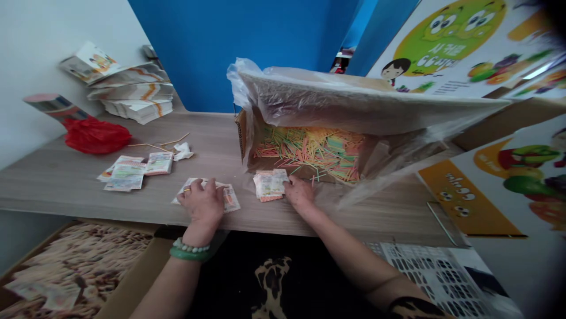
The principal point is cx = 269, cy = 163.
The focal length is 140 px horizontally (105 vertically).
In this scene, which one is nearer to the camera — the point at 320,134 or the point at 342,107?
the point at 342,107

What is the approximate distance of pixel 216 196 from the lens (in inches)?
12.86

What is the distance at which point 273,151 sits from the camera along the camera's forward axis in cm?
49.8

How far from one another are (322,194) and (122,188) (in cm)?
55.1

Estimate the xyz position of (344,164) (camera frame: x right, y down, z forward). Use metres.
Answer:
(0.258, 0.006, 0.478)

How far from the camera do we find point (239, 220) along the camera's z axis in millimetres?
359

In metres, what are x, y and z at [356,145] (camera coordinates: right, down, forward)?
(0.302, -0.084, 0.486)

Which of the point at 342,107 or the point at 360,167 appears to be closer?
the point at 342,107

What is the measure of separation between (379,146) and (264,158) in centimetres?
31.5

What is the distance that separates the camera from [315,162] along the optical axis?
478 millimetres

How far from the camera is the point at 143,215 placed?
0.361m

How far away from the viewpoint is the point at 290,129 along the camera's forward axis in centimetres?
50.6

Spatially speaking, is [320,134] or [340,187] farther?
[320,134]

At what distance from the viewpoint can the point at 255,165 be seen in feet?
1.505

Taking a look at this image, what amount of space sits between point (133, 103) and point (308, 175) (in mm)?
754

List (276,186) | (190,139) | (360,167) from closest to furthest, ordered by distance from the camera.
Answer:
(276,186) < (360,167) < (190,139)

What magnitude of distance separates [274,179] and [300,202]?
134 mm

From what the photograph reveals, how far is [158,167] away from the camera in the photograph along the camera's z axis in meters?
0.419

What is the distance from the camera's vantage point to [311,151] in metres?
0.485

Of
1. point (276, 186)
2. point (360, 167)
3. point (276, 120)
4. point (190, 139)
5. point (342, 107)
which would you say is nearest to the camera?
point (342, 107)

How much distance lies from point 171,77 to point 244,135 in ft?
1.750

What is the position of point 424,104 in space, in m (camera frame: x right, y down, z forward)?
(0.212, -0.108, 0.190)

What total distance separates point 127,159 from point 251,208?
16.72 inches
